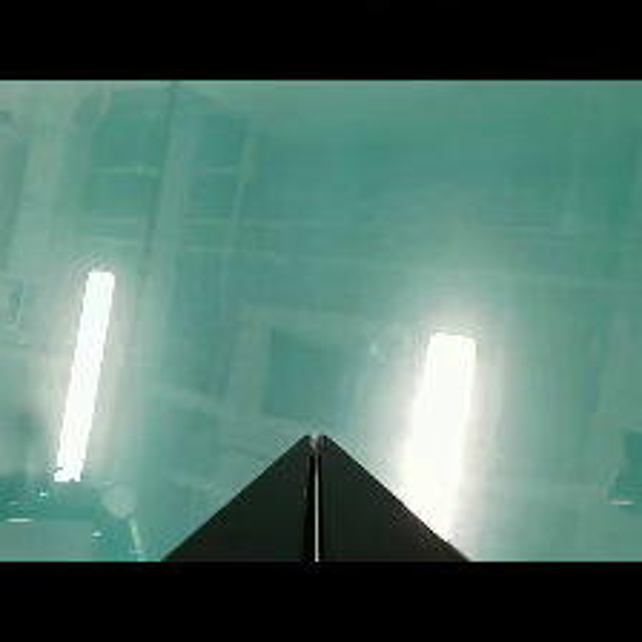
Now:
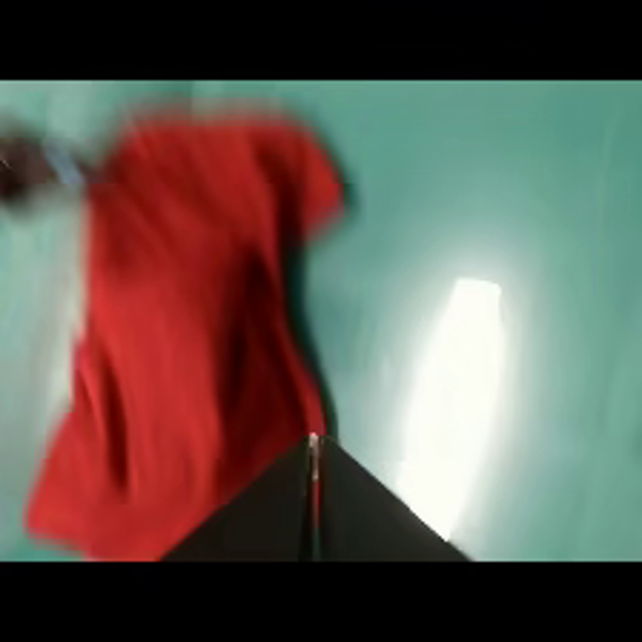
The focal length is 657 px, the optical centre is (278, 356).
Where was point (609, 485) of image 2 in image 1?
[595, 445]
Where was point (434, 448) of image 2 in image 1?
[425, 427]
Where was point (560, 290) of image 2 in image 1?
[536, 266]
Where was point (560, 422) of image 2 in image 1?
[545, 389]
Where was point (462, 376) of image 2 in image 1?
[449, 355]
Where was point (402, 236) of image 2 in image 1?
[385, 229]
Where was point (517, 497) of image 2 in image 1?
[508, 465]
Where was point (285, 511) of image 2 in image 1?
on the gripper
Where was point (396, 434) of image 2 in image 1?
[388, 416]
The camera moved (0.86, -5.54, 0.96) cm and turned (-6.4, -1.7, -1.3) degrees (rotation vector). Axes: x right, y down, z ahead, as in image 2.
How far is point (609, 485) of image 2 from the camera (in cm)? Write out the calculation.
Match in image 1: (595, 445)
Lens distortion: small
With the camera's turn undone = (595, 445) rotated by (6.4, 1.7, 1.3) degrees = (615, 379)
Shift in y = 379 - 485 = -106 px
Pixels from centre = 379 - 356 = 23 px
Depth = (focal length * move down - pixels from centre * move ahead) / shift = (657 * (-5.54) - 23 * 0.96) / (-106) = (-3639.78 - 22.08) / (-106) = -3661.86 / (-106) = 34.5 cm
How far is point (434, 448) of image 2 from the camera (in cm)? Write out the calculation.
Match in image 1: (425, 427)
Lens distortion: small
With the camera's turn undone = (425, 427) rotated by (6.4, 1.7, 1.3) degrees = (444, 357)
Shift in y = 357 - 448 = -91 px
Pixels from centre = 357 - 356 = 1 px
Depth = (focal length * move down - pixels from centre * move ahead) / shift = (657 * (-5.54) - 1 * 0.96) / (-91) = (-3639.78 - 0.96) / (-91) = -3640.74 / (-91) = 40.0 cm
